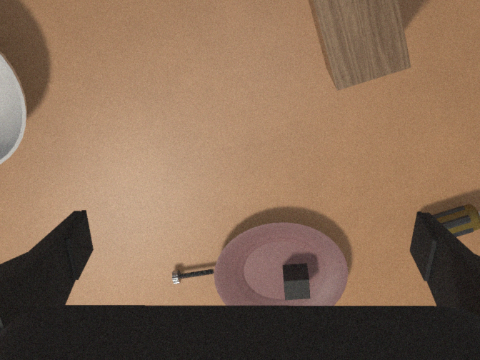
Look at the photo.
How much should the end effector move right or left, up or down, and forward or back to get to the plate at [264, 258]?
right by 0.4 in, down by 9.1 in, forward by 11.1 in
How much should the end effector move right or left, up or down, and forward or back to get to the block at [296, 281]?
right by 1.7 in, down by 9.4 in, forward by 10.1 in
How much should the end effector move right or left, up or down, and forward or back to get to the bolt at [180, 276]?
left by 3.1 in, down by 9.9 in, forward by 11.0 in
How much should the end effector move right or left, up or down, and forward or back to get to the block at [358, 26]?
right by 2.9 in, up by 0.8 in, forward by 8.8 in
How much should the end effector move right or left, up or down, and forward or back to get to pixel [378, 49]?
right by 3.6 in, up by 0.1 in, forward by 8.8 in
How much should the end effector move right or left, up or down, and forward or back to get to pixel [315, 251]?
right by 2.5 in, down by 8.6 in, forward by 10.9 in
How far are the fingers' ends from the screwdriver at [469, 217]?
14.6 in
How far to the left or right of where the gripper is pointing is pixel [80, 118]?
left by 6.2 in
